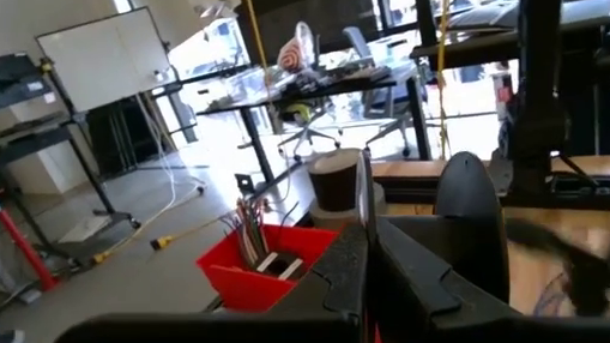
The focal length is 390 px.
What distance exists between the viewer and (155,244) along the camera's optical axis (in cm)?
276.7

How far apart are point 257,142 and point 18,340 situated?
1913 mm

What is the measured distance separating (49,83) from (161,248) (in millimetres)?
1429

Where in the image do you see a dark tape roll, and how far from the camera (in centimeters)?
(337,184), 63.6 centimeters

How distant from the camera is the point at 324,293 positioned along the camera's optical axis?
64 millimetres

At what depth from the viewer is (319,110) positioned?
363.2 centimetres

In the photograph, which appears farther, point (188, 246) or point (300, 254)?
point (188, 246)

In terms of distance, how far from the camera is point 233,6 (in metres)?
3.60

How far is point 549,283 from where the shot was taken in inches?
17.24

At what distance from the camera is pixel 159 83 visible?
13.280 feet

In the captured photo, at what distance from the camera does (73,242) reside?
2862 millimetres

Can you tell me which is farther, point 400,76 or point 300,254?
point 400,76

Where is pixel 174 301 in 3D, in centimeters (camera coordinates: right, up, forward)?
(-69.0, -69.0, 207.8)

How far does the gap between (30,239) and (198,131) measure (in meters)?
1.97

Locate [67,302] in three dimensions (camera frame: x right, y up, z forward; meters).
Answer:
(-1.421, -0.788, 2.374)

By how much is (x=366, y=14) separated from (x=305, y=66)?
70.0cm

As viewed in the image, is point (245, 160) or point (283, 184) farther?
point (245, 160)

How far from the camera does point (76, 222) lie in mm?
3333
